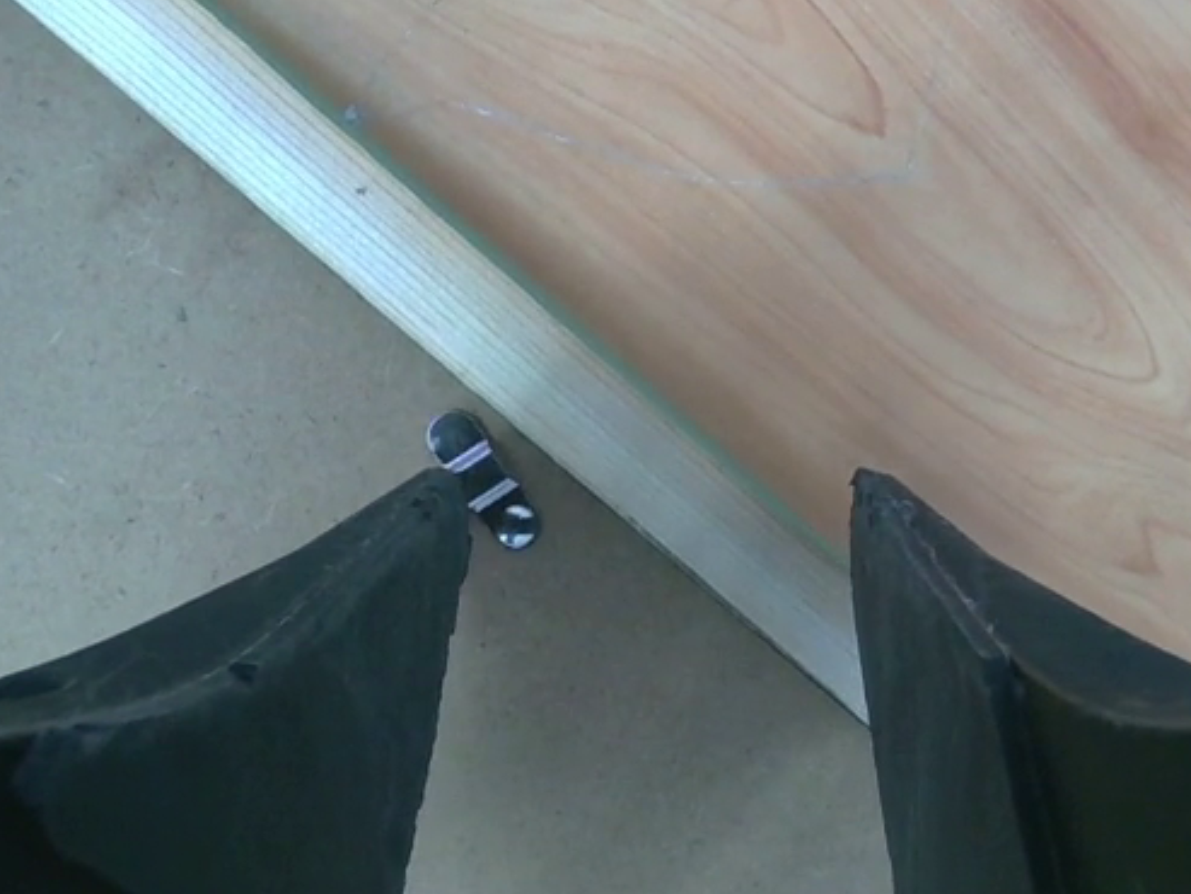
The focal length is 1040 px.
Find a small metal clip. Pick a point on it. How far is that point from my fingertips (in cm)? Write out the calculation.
Where the fingertips would meet: at (648, 496), depth ≈ 14.9 cm
Small metal clip: at (462, 448), depth ≈ 15.4 cm
Ahead = object depth - fingertip depth = 15.4 - 14.9 = 0.5 cm
Right of the fingertips ≈ -2.8 cm
Down from the fingertips ≈ -0.6 cm
Distance = √(ahead² + right² + down²) = √(0.5² + (-2.8)² + (-0.6)²) = 2.9 cm
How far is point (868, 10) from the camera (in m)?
0.16
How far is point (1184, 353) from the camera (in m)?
0.17
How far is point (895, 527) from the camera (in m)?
0.12
